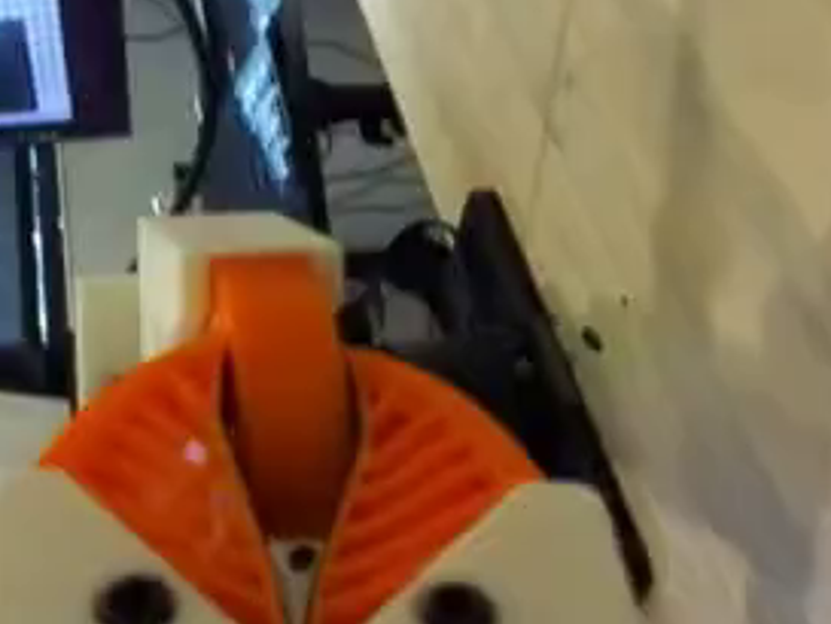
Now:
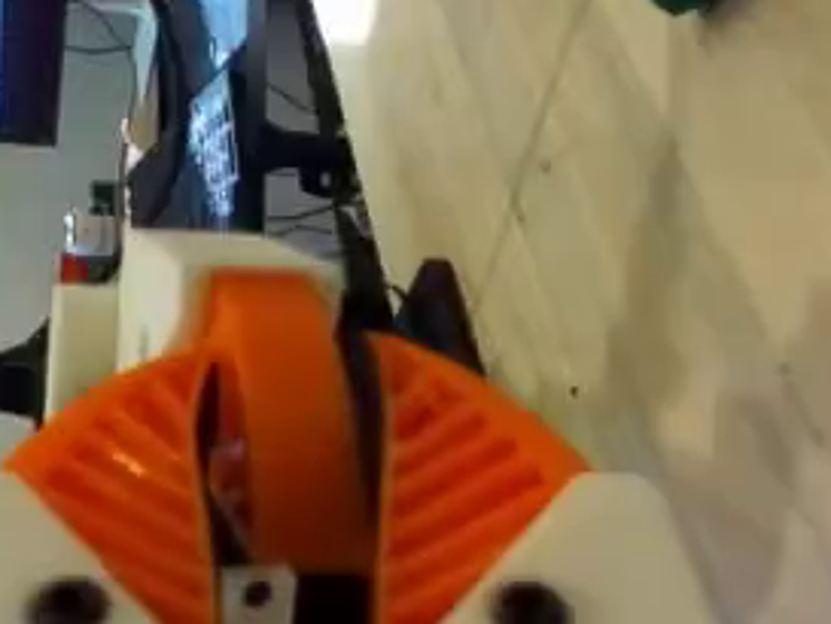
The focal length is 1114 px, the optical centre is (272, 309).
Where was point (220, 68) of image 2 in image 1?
[261, 33]
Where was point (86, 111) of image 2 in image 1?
[158, 95]
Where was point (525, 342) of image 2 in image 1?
[573, 259]
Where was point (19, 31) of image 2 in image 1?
[79, 30]
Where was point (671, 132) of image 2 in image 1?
[681, 25]
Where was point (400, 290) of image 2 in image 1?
[451, 227]
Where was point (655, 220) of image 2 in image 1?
[678, 118]
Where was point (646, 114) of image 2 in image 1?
[656, 10]
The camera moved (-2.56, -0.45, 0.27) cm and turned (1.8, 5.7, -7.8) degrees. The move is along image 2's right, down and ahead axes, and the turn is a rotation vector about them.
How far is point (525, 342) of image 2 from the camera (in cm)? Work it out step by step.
Same point in image 1: (573, 259)
Lens distortion: small
With the camera's turn undone = (573, 259) rotated by (-1.8, -5.7, 7.8) degrees = (459, 328)
Shift in x = 459 - 525 = -66 px
Pixels from centre = 459 - 272 = 187 px
Depth = (focal length * move right - pixels from centre * move ahead) / shift = (1114 * (-2.56) - 187 * 0.27) / (-66) = (-2851.84 - 50.49) / (-66) = -2902.33 / (-66) = 44.0 cm
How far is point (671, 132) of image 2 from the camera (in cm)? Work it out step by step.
Same point in image 1: (681, 25)
Lens distortion: small
With the camera's turn undone = (681, 25) rotated by (-1.8, -5.7, 7.8) degrees = (588, 119)
Shift in x = 588 - 671 = -83 px
Pixels from centre = 588 - 272 = 316 px
Depth = (focal length * move right - pixels from centre * move ahead) / shift = (1114 * (-2.56) - 316 * 0.27) / (-83) = (-2851.84 - 85.32) / (-83) = -2937.16 / (-83) = 35.4 cm
